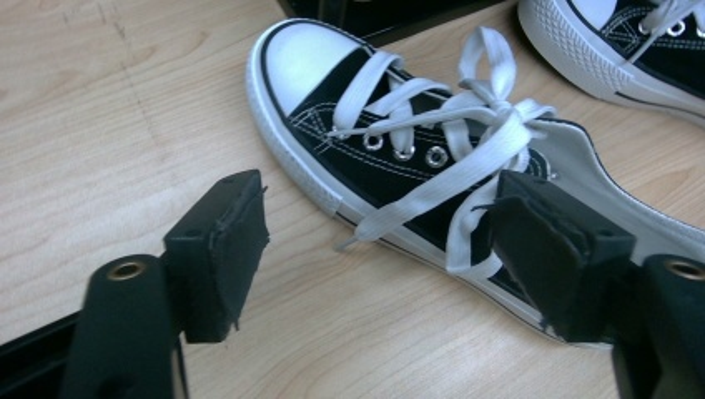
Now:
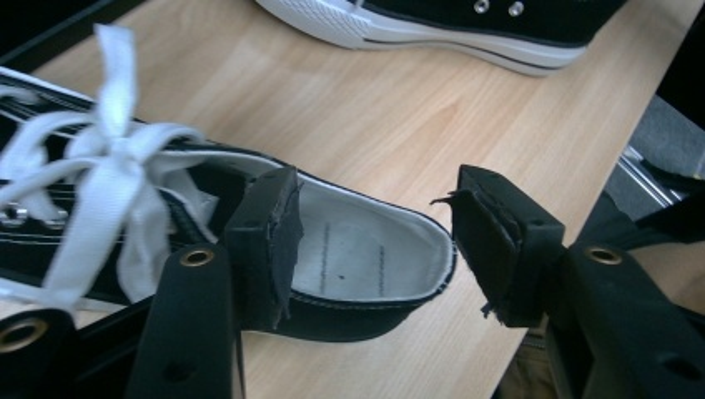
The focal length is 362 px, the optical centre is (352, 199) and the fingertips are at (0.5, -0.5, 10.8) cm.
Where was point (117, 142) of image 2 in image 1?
[505, 104]
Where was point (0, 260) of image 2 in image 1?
[352, 172]
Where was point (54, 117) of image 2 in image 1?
[426, 81]
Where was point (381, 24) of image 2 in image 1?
[642, 81]
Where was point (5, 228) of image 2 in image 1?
[365, 150]
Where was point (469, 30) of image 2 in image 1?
out of view
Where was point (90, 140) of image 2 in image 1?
[468, 100]
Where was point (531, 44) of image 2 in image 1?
out of view
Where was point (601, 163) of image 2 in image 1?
out of view
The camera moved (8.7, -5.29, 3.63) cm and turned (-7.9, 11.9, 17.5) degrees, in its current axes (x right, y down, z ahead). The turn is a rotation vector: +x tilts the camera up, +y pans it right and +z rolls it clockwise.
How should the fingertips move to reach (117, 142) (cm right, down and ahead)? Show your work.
Match in image 1: (505, 104)
Lens distortion: small
With the camera's turn undone = (505, 104) rotated by (7.9, -11.9, -17.5) degrees = (387, 25)
Shift in x = 387 - 117 = 270 px
Pixels from centre = 387 - 352 = 35 px
Depth = (focal length * move right - pixels from centre * move ahead) / shift = (362 * 8.7 - 35 * 3.63) / 270 = (3149.4 - 127.05) / 270 = 3022.35 / 270 = 11.2 cm
Right of the camera = (x - centre x) * depth / focal length = (117 - 352) * 11.2 / 362 = -7.3 cm
Down from the camera = (y - centre y) * depth / focal length = (142 - 199) * 11.2 / 362 = -1.8 cm
From the fingertips = (right, down, depth) - fingertips = (-7.3, -1.8, 11.2) - (0.5, -0.5, 10.8) = (-7.8, -1.3, 0.4) cm
If I closed now, would that point be between the fingertips? no
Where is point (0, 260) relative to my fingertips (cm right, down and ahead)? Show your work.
Match in image 1: (352, 172)
Lens distortion: small
With the camera's turn undone = (352, 172) rotated by (7.9, -11.9, -17.5) degrees = (260, 133)
Shift in x = 260 - 0 = 260 px
Pixels from centre = 260 - 352 = -92 px
Depth = (focal length * move right - pixels from centre * move ahead) / shift = (362 * 8.7 - (-92) * 3.63) / 260 = (3149.4 - (-333.96)) / 260 = 3483.36 / 260 = 13.4 cm
Right of the camera = (x - centre x) * depth / focal length = (0 - 352) * 13.4 / 362 = -13.0 cm
Down from the camera = (y - centre y) * depth / focal length = (260 - 199) * 13.4 / 362 = 2.3 cm
From the fingertips = (right, down, depth) - fingertips = (-13.0, 2.3, 13.4) - (0.5, -0.5, 10.8) = (-13.5, 2.8, 2.6) cm
If I closed now, would that point be between the fingertips? no
